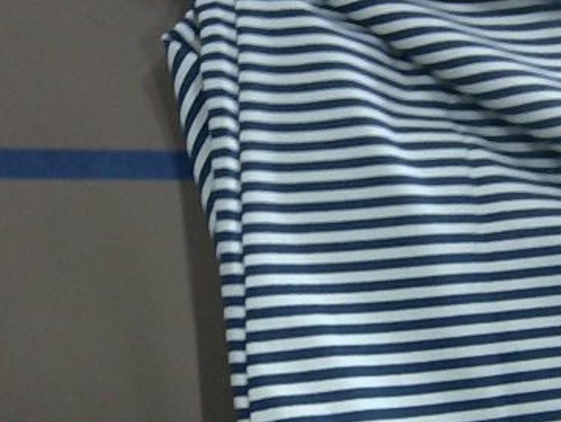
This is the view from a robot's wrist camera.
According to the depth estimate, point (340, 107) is 24.0 centimetres from the camera.
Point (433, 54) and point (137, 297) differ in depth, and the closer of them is point (137, 297).
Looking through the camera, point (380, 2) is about 25.5 centimetres away.
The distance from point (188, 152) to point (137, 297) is 4.9 centimetres.
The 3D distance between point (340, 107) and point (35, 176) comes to 9.9 centimetres.
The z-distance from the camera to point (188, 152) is 23.2 centimetres.
